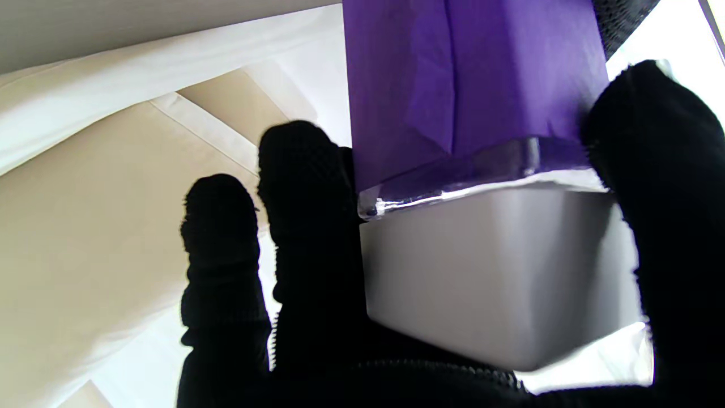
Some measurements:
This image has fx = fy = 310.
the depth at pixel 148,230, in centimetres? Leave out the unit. 33.1
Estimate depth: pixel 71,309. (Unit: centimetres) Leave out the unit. 28.6
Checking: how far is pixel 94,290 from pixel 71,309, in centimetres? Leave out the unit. 2.2
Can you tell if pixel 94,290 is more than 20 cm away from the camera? Yes.
